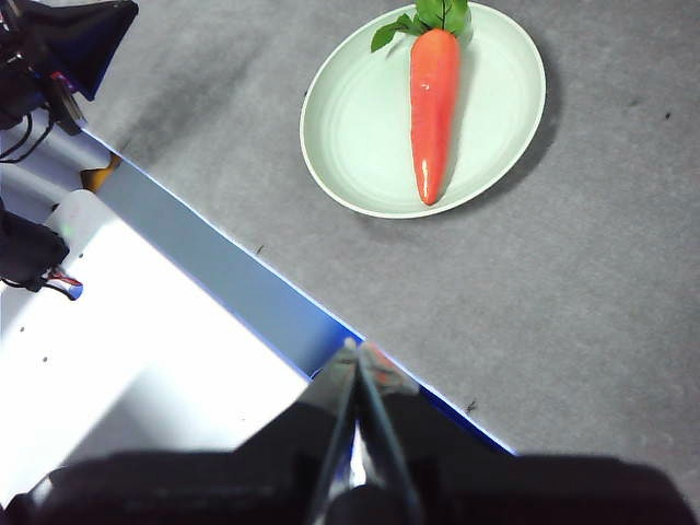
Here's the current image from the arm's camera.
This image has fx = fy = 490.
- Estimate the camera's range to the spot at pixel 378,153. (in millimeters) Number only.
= 417
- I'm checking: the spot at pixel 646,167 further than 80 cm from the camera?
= No.
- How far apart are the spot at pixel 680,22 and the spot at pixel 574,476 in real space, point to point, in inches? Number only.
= 16.7
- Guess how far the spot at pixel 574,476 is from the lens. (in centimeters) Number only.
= 5.5
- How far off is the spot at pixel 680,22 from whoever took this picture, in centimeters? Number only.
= 36.3
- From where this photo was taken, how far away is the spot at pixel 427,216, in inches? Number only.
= 15.2
